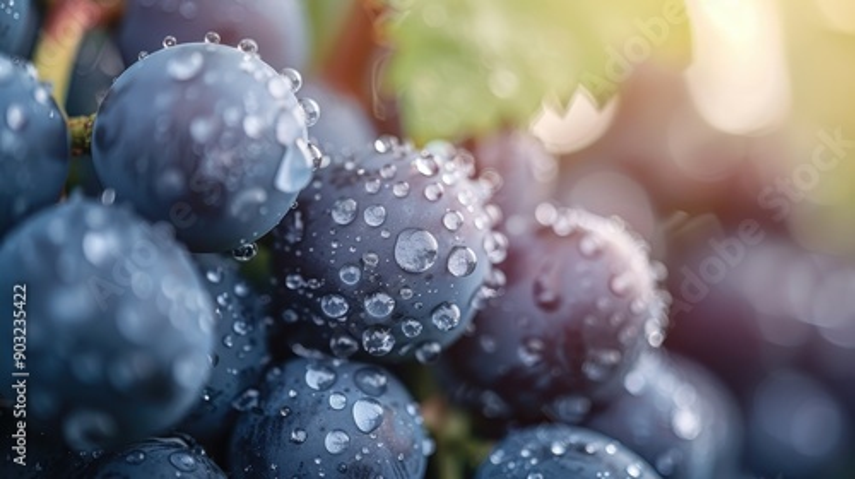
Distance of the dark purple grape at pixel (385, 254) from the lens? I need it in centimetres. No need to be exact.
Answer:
10 centimetres
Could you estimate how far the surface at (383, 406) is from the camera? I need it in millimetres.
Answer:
104 millimetres
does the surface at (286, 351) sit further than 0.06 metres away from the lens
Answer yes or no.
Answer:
yes
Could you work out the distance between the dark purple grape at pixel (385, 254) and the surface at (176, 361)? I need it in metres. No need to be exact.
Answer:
0.02 metres
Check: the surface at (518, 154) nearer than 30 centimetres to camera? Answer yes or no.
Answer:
yes
